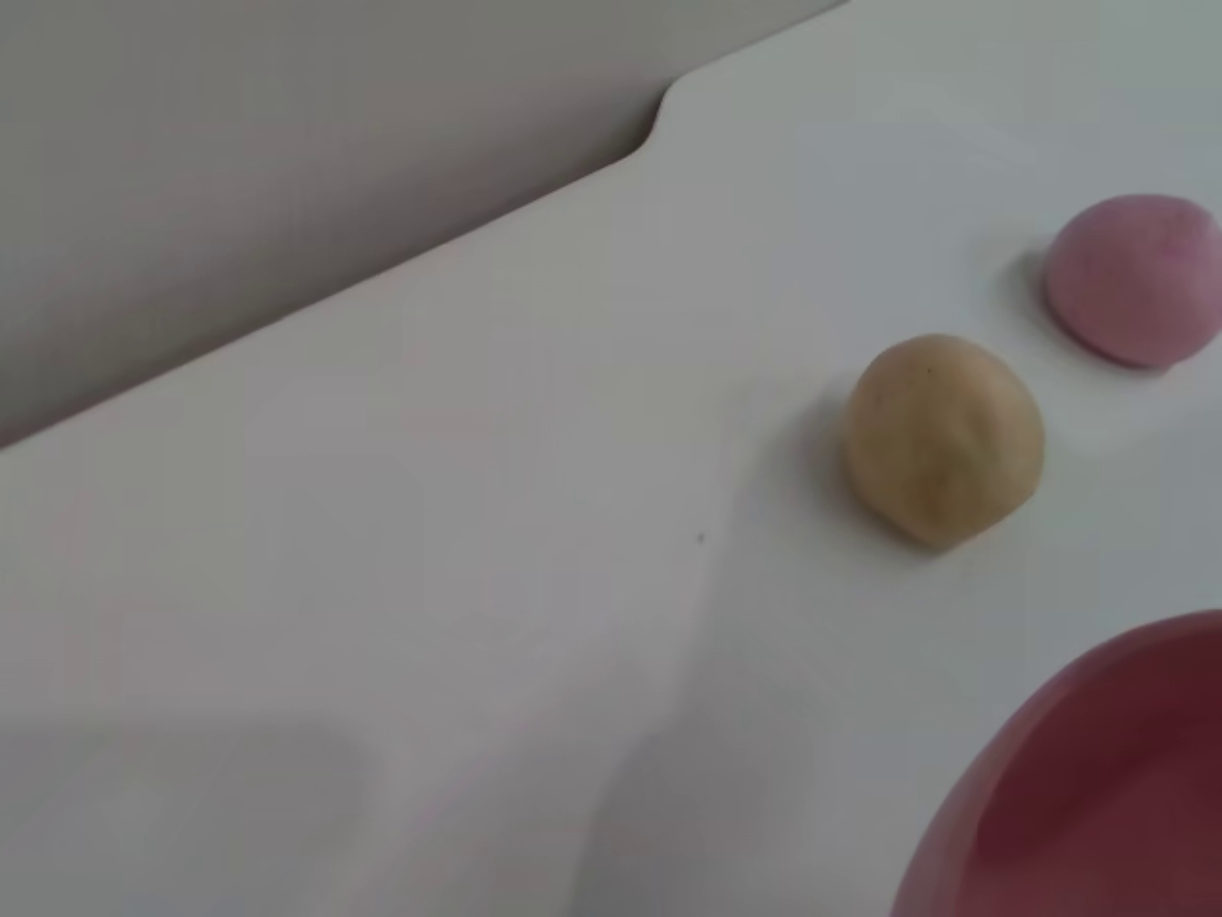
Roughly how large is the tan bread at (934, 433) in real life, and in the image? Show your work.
Real span: about 6.1 cm
Endpoints: (868, 367), (1012, 511)
Span in pixels = sqrt((1012 - 868)^2 + (511 - 367)^2) = 204 px
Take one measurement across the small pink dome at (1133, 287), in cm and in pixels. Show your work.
Real span: about 6.1 cm
Endpoints: (1133, 195), (1133, 363)
Span in pixels = 363 - 195 = 168 px
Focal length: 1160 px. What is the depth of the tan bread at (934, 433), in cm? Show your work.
Depth = focal length * real span / span in pixels = 1160 * 6.1 / 204 = 34.7 cm
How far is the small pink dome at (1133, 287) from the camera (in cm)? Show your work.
Depth = focal length * real span / span in pixels = 1160 * 6.1 / 168 = 42.1 cm
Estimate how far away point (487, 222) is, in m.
0.455
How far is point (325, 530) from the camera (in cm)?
32.5
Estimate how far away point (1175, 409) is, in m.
0.432
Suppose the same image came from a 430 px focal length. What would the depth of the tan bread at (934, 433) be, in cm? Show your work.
Depth = focal length * real span / span in pixels = 430 * 6.1 / 204 = 12.9 cm
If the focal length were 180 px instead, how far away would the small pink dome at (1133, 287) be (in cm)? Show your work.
Depth = focal length * real span / span in pixels = 180 * 6.1 / 168 = 6.5 cm
